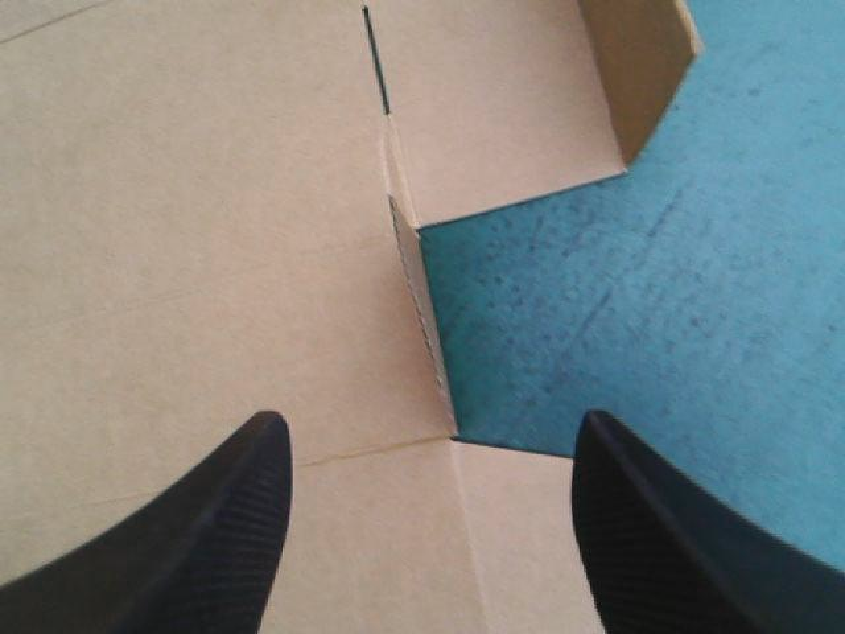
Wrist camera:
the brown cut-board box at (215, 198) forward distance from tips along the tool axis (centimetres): 24
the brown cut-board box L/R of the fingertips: left
